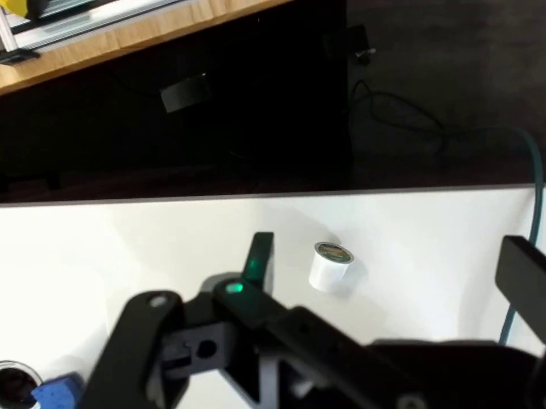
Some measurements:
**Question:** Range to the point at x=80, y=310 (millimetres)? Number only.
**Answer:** 727

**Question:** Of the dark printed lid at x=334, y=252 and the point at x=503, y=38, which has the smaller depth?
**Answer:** dark printed lid at x=334, y=252

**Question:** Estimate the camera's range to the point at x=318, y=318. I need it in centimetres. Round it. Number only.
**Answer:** 9

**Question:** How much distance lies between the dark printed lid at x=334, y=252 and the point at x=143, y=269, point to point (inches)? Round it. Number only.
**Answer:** 10

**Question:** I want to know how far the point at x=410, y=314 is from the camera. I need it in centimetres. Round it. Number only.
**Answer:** 52

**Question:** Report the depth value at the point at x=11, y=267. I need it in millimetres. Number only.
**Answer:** 558

